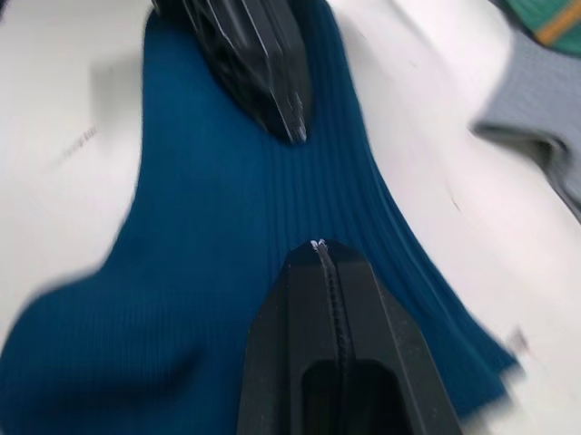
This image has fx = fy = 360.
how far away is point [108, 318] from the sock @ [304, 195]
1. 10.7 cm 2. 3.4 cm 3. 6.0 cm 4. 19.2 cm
3.

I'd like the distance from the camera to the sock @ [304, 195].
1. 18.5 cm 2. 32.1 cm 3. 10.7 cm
3.

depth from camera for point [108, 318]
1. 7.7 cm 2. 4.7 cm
1.

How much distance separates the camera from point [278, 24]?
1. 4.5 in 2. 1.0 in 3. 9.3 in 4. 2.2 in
1.

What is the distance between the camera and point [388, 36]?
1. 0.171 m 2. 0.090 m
1.

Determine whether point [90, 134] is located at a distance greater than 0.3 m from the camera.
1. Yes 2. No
2.

